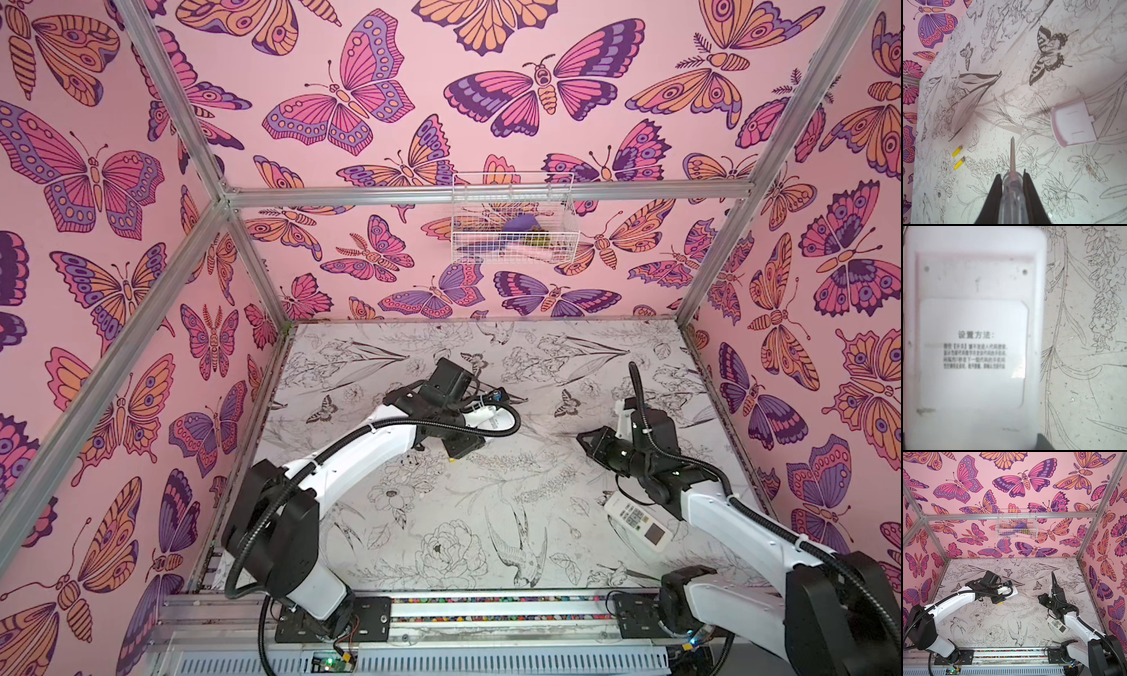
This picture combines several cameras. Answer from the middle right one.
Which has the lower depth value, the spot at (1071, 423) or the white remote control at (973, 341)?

It's the white remote control at (973, 341).

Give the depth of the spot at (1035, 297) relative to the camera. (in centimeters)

8.0 centimeters from the camera.

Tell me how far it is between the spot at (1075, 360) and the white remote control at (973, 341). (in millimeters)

Straight line: 173 millimeters.

